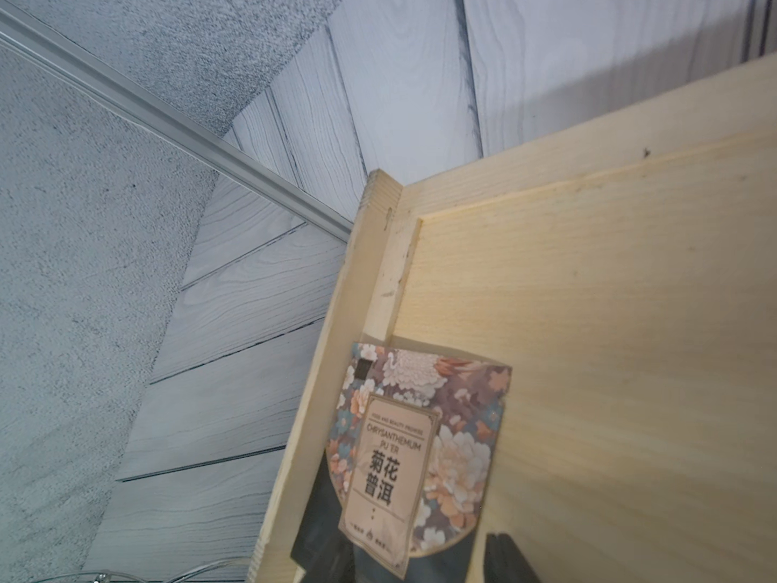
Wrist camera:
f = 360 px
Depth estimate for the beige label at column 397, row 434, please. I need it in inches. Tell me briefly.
Approximately 5.0 inches.
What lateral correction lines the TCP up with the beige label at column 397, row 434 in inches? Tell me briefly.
0.4 inches left.
